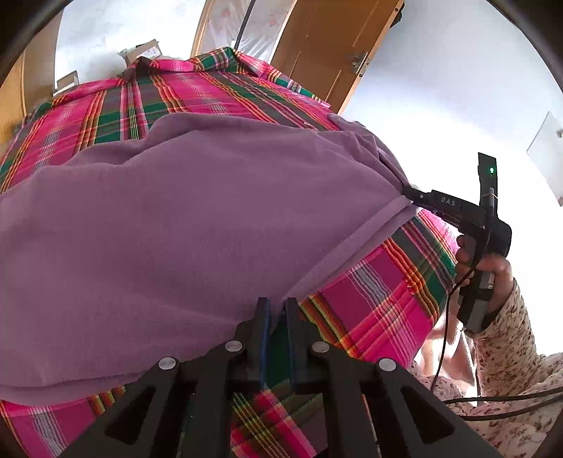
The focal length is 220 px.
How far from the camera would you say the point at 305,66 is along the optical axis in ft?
3.89

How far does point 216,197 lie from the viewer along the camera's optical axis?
14.8 centimetres

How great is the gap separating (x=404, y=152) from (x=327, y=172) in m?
1.34

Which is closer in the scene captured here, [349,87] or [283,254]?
[283,254]

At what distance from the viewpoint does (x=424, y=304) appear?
18.3 centimetres

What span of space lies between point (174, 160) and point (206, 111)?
0.626 ft

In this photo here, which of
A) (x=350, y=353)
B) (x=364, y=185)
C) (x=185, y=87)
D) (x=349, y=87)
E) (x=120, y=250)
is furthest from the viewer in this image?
(x=349, y=87)

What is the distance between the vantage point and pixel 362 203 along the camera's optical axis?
220mm

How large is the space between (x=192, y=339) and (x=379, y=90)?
1659mm

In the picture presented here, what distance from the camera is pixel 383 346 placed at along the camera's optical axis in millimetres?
142

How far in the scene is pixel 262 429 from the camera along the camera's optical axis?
8.8cm

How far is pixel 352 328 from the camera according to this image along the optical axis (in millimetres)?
144

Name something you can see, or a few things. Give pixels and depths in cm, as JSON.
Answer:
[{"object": "bed", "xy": [383, 292], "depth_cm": 17.2}, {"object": "purple garment", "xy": [197, 226], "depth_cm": 13.2}]

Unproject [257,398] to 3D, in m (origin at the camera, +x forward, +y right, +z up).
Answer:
(0.099, -0.012, -0.085)

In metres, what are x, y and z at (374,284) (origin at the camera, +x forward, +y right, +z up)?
(0.174, 0.084, -0.032)

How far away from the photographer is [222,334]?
4.49 inches

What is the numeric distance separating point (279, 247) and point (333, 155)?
0.521ft
